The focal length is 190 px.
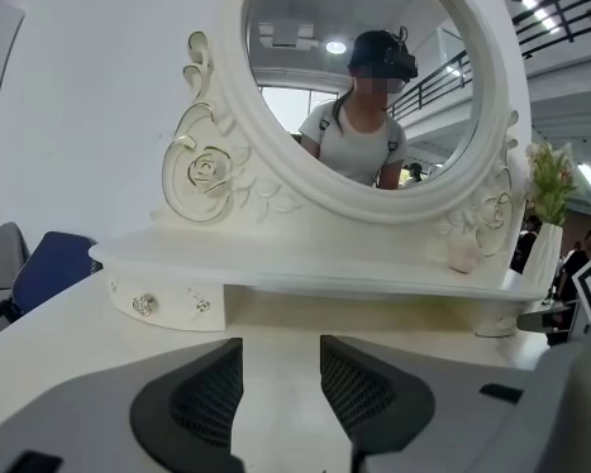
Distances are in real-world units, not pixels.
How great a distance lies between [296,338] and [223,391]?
16.3cm

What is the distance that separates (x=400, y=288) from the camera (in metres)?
0.19

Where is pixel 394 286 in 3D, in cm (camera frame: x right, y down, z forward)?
(10.6, 5.2, 19.0)

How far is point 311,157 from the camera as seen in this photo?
250 millimetres

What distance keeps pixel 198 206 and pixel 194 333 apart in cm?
18.1

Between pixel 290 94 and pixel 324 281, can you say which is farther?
pixel 290 94

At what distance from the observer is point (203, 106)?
233 mm

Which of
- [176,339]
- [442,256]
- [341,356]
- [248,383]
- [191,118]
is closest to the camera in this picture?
[341,356]

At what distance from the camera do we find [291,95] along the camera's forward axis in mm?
2571

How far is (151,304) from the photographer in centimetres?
17.1

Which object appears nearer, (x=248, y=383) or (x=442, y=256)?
(x=248, y=383)

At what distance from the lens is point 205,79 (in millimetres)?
222

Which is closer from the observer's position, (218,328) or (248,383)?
(248,383)

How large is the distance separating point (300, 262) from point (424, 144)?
3.91m

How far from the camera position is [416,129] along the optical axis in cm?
285.1

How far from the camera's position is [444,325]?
0.26m

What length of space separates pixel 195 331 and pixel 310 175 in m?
0.25

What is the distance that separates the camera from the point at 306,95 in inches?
100.67

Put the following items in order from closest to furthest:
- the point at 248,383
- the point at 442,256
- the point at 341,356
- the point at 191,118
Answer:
the point at 341,356 → the point at 248,383 → the point at 191,118 → the point at 442,256

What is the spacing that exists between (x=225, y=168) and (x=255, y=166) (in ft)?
0.14

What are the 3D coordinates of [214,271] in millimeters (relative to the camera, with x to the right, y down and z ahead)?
(-75, 32, 167)

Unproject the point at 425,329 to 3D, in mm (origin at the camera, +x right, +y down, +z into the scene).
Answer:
(204, 141, 248)

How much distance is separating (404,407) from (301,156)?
26.0 cm
